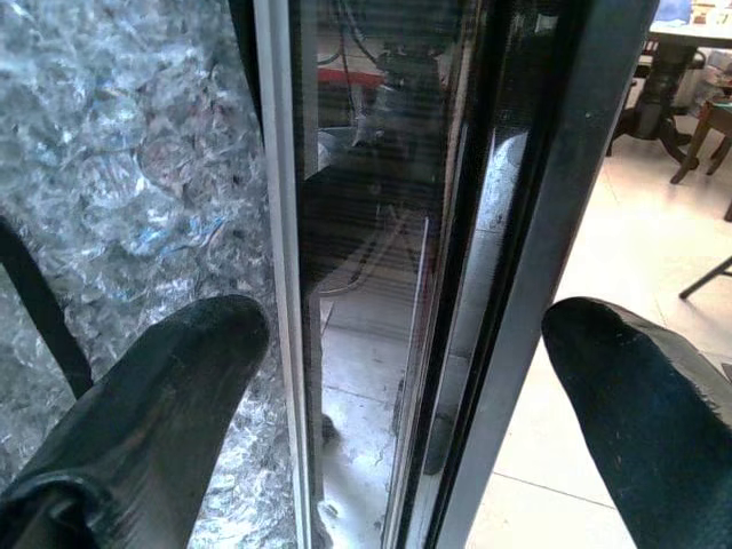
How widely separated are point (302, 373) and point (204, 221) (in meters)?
0.055

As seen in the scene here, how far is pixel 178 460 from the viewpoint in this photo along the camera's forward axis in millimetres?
66

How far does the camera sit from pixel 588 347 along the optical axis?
0.279 ft

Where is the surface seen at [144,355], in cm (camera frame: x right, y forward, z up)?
(-3.3, 6.8, -1.3)

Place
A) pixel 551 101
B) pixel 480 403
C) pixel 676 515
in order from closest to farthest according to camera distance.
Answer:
pixel 676 515
pixel 551 101
pixel 480 403

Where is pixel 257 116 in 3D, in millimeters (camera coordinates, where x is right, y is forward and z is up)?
(-21, 90, 30)

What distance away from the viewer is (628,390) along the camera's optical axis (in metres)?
0.073

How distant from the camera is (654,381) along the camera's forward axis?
6.8 centimetres

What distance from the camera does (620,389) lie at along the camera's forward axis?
0.247ft

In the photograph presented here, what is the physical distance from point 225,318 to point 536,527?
970mm

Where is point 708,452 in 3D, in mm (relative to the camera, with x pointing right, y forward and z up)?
(44, 60, -24)

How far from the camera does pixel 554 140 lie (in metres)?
0.092

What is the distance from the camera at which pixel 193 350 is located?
0.231 feet

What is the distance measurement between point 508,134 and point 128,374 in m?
0.080

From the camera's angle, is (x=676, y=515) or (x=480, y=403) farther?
(x=480, y=403)

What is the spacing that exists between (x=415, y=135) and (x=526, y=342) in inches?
2.78

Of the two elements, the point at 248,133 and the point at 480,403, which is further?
the point at 480,403

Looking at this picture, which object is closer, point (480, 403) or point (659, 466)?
point (659, 466)

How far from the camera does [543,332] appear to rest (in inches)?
4.07

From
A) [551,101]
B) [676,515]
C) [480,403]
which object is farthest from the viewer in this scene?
[480,403]

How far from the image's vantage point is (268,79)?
0.275ft

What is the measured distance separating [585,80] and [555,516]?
3.235ft

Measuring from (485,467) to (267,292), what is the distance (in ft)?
0.396
